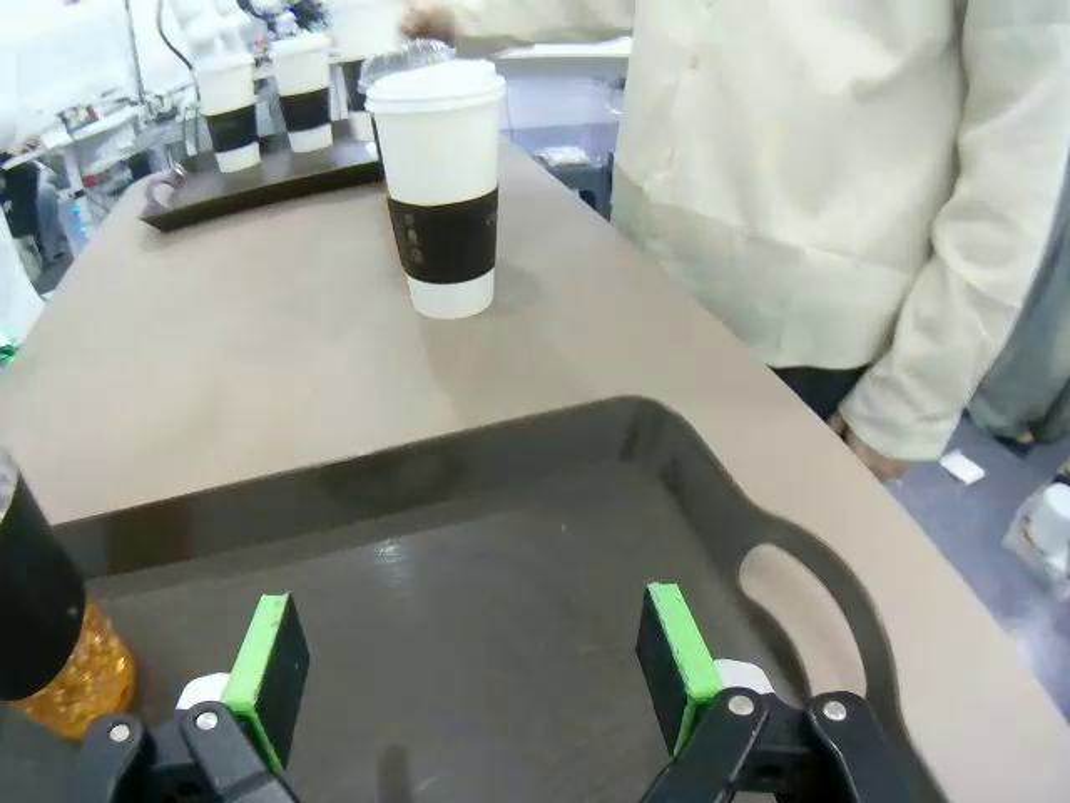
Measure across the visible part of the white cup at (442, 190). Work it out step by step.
Actual size ≈ 7.2 cm
Edges: (388, 202), (497, 180)
Size in the image = √((497 - 388)² + (202 - 180)²) = 111 px
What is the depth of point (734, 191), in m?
0.436
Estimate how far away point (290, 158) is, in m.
0.763
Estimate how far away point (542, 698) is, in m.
0.212
